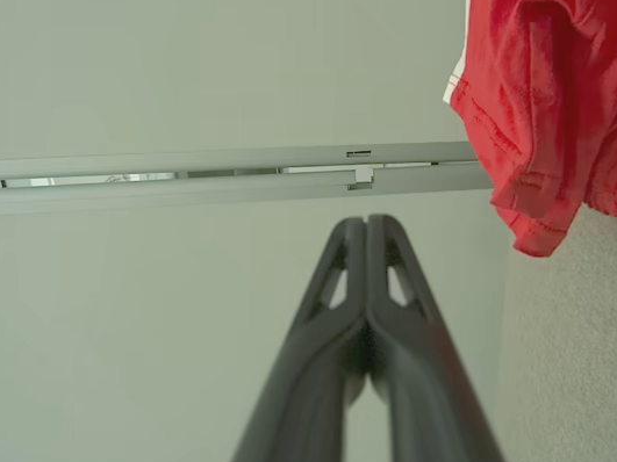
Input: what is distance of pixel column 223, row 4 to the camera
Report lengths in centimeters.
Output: 59.6 centimeters.
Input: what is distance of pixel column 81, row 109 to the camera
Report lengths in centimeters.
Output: 63.4 centimeters.
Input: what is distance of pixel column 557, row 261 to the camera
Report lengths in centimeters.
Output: 30.2 centimeters.
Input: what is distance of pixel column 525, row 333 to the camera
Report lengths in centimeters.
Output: 36.4 centimeters.
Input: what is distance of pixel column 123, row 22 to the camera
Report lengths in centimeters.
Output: 59.8 centimeters.
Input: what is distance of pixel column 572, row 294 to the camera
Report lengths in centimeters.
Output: 28.8 centimeters.
